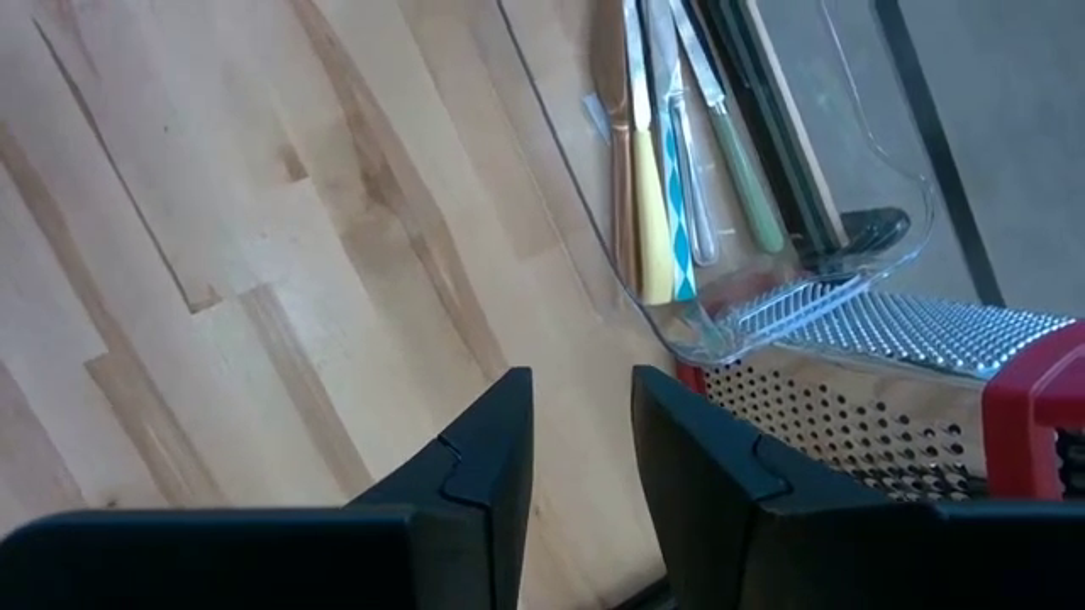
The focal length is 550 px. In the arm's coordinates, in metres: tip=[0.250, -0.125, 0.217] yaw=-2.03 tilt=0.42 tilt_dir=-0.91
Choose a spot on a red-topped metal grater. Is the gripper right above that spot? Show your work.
Red-topped metal grater: pixel (897, 382)
Spot straight below the gripper: (484, 340)
Error right in the image ≈ 0.146 m
Error up in the image ≈ -0.009 m
Image right, in the arm's axes = (cos(yaw), sin(yaw)) = (cos(-2.03), sin(-2.03)) = (-0.443, -0.896)
Image up, in the arm's axes = (-sin(yaw), cos(yaw)) = (0.896, -0.443)
Move = error right × image right + error up × image up = 0.146 × (-0.443, -0.896) + (-0.009) × (0.896, -0.443) = (-0.073, -0.127) m
Target = tip + move = (0.250, -0.125) + (-0.073, -0.127) = (0.177, -0.252) m
Distance to move = √((-0.073)² + (-0.127)²) = 0.146 m
Lined up (within 0.02 m)? 0.146 ≥ 0.02, so no
